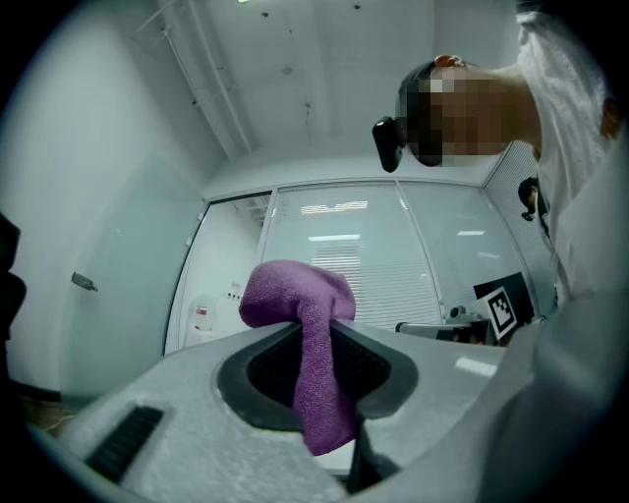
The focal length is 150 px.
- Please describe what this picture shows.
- A wide-angle view shows a gripper holding a purple cloth in a room with glass partitions, while a person wearing a head-mounted device leans in from the right.
- Assess if the surface at 315,349 is at a larger distance from the camera than the surface at 265,176. Write 1 for yes and 0 for no.
- 0
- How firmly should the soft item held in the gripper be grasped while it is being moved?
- Firmly enough to prevent slipping
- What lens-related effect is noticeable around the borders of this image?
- Fisheye distortion with dark corners
- Which is more close to camera, the surface at 220,145 or the cloth at 316,339?
- the cloth at 316,339
